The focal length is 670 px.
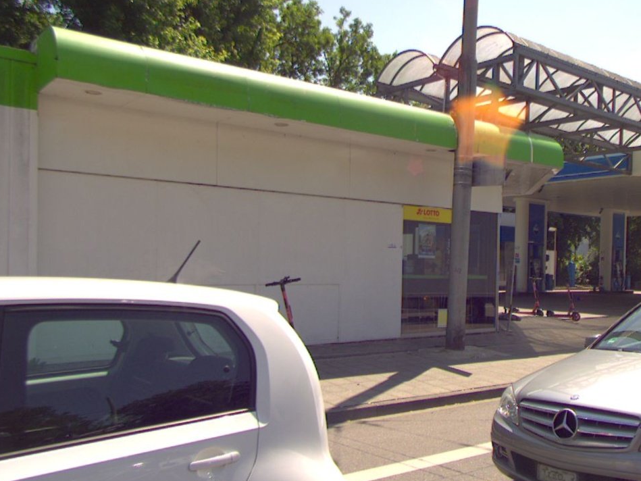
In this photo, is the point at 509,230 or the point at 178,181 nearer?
the point at 178,181

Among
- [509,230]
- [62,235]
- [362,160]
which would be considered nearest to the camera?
[62,235]

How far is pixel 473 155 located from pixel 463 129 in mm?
1796

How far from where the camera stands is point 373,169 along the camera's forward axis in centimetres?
1182

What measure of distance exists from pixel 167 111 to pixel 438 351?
18.2 ft

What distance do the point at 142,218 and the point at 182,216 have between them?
0.58m

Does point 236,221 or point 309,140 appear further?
point 309,140

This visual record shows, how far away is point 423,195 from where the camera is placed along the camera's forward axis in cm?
1246

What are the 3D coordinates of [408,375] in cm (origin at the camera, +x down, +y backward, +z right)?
(180, -913, 122)

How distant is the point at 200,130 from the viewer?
10.0 metres

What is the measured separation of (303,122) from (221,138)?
127 cm

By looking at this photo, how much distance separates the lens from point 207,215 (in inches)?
398

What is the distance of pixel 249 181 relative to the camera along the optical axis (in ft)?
34.3

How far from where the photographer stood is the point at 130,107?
946cm

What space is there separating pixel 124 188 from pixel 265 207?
216cm

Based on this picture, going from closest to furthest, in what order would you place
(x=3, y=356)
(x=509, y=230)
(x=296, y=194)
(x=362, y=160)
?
(x=3, y=356) → (x=296, y=194) → (x=362, y=160) → (x=509, y=230)

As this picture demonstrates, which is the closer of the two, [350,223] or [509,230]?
[350,223]

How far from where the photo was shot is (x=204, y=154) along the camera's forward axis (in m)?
10.1

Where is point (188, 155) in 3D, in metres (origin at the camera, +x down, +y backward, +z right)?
(-1.17, -9.93, -1.88)

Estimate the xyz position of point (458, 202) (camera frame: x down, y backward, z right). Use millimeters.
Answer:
(-626, -11362, 2370)

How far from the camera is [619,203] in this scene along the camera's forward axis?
34893mm

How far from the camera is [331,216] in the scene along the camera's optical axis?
11367 millimetres

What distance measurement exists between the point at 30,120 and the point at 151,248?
2.15 meters
